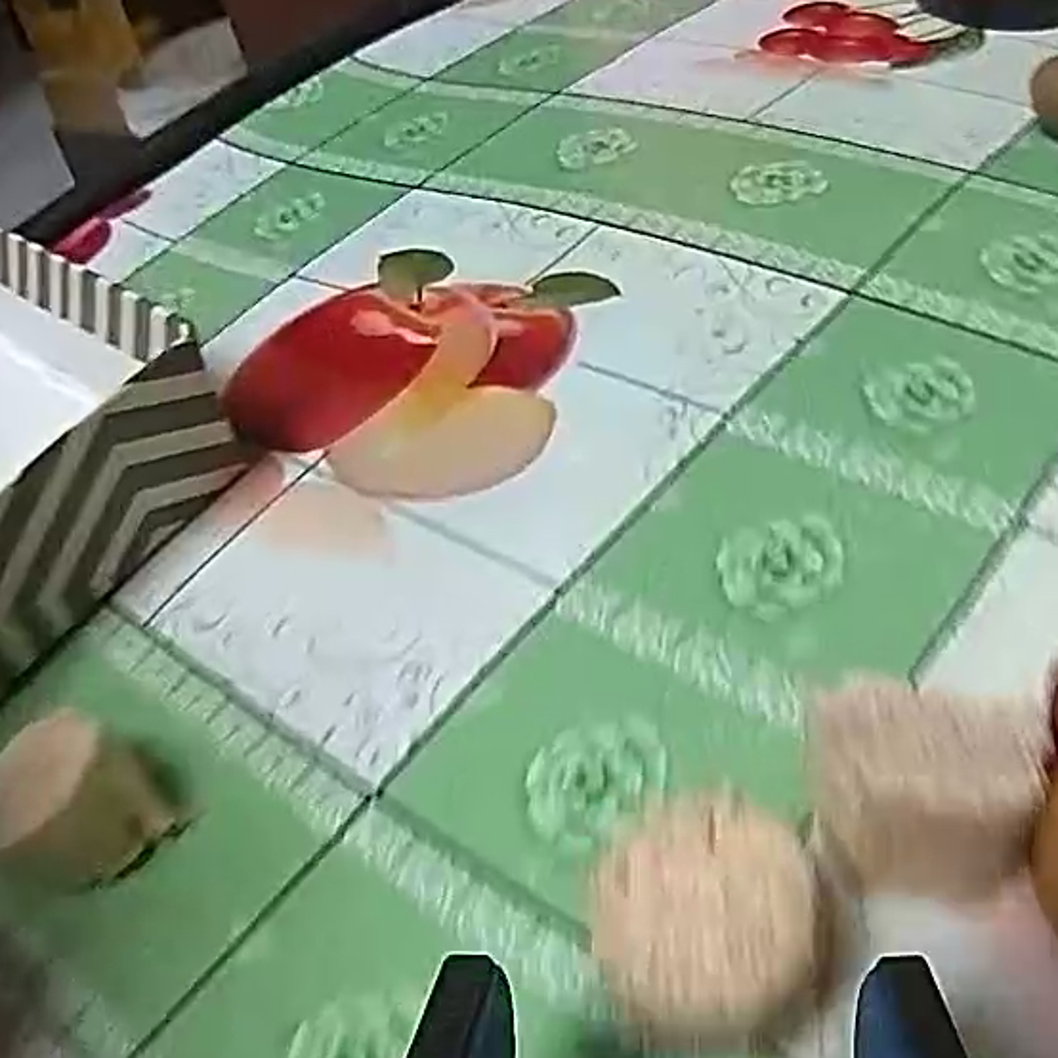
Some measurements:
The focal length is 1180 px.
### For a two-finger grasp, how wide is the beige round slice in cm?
About 2.9cm across.

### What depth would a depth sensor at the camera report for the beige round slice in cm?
13.5cm, roughly.

